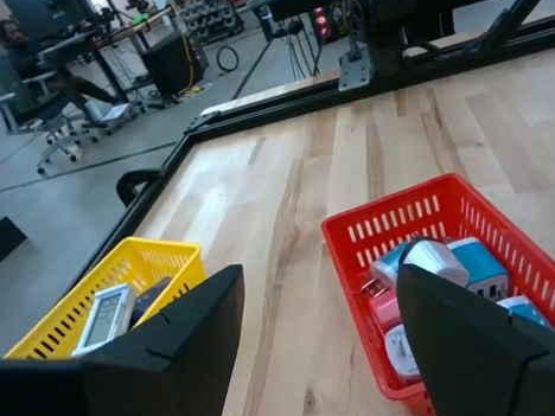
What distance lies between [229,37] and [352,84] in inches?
209.62

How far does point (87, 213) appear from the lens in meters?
2.827

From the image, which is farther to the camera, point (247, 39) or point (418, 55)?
point (247, 39)

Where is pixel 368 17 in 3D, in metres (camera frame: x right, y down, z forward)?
(0.126, -0.265, 0.529)

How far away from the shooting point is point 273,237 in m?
0.402

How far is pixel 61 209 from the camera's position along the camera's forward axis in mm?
3089

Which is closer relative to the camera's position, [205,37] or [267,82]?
[267,82]

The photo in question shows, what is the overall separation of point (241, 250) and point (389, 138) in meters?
0.232

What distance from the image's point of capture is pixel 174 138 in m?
3.410

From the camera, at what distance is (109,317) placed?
309 millimetres

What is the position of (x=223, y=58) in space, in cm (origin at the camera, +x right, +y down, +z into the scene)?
(-68.0, -188.8, 487.7)

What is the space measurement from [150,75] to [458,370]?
14.547 ft

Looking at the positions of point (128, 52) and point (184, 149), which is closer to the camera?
point (184, 149)

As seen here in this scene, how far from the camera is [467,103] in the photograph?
47.3cm

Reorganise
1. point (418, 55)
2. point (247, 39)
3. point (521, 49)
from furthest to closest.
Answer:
1. point (247, 39)
2. point (418, 55)
3. point (521, 49)

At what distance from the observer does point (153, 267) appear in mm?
389

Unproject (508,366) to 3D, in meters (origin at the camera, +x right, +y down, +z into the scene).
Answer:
(0.037, 0.025, 0.060)

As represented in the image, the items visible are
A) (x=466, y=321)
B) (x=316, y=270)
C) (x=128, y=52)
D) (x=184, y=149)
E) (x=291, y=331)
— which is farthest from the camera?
(x=128, y=52)

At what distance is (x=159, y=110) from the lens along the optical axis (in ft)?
13.884

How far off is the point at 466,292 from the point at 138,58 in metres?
4.907

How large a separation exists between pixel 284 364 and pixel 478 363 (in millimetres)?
229

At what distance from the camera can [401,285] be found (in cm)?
10.2

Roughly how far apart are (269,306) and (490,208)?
18.7 cm
